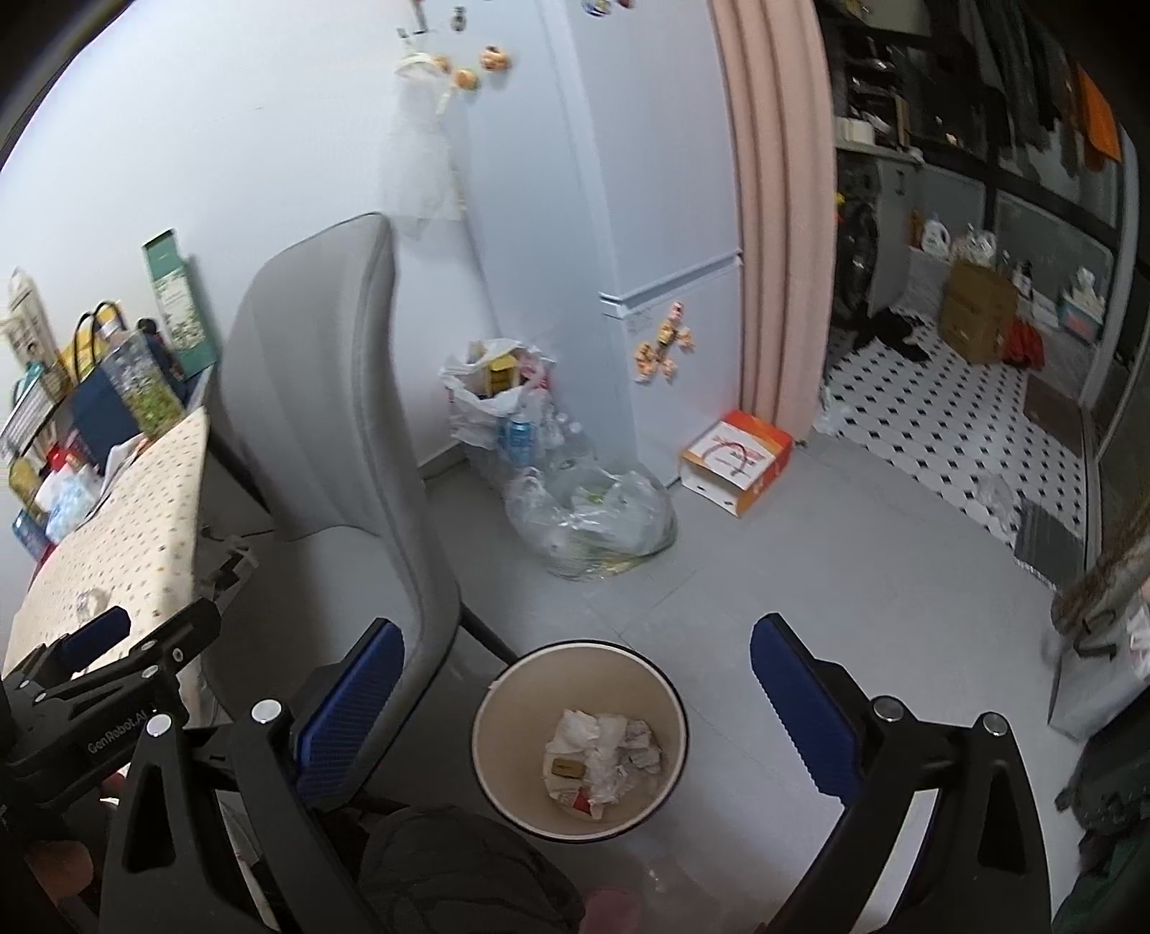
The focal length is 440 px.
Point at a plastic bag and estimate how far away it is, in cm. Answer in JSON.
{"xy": [593, 520], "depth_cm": 94.9}
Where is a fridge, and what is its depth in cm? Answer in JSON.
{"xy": [596, 160], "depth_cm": 58.7}
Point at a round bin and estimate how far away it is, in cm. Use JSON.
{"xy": [596, 679], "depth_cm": 56.4}
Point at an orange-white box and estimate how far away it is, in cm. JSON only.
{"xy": [744, 452], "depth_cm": 112.3}
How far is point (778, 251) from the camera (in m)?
0.856
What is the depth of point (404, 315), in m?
1.073
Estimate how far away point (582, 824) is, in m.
0.514
